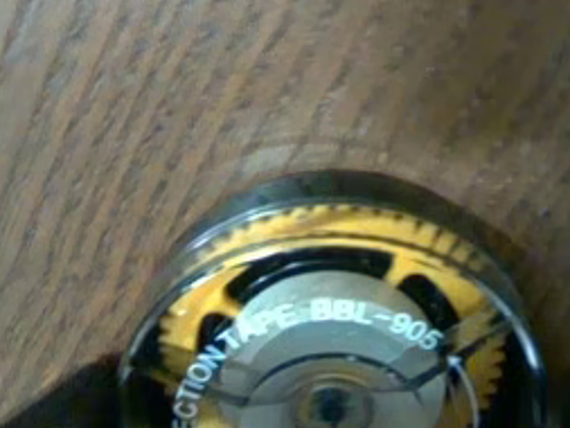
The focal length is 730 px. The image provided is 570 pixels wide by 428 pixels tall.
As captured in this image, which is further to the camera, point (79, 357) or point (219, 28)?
point (79, 357)

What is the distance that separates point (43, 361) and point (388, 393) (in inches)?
1.80

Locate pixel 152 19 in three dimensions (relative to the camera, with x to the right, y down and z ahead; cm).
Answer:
(-1.4, -2.1, 7.7)

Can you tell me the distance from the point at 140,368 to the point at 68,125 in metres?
0.028

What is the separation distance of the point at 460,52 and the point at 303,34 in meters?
0.017

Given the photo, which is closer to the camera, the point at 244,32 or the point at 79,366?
the point at 244,32

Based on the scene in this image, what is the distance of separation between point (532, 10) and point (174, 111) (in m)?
0.040

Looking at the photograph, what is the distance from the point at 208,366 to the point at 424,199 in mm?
31

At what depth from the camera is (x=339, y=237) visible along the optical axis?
8.1cm

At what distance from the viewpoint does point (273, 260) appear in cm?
8.1

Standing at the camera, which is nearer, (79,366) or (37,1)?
(37,1)

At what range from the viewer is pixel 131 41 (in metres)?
0.079

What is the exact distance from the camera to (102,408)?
0.090 metres

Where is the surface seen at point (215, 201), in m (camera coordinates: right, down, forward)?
(-0.008, -0.002, 0.087)

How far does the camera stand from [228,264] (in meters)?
0.081

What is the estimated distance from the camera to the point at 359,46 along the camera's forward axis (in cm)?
7.7

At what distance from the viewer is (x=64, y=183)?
0.087 meters

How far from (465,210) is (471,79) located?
16mm

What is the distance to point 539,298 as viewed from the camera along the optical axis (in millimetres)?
91

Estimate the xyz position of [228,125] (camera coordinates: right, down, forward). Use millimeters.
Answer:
(-6, -10, 82)

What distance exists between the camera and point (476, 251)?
0.085 metres
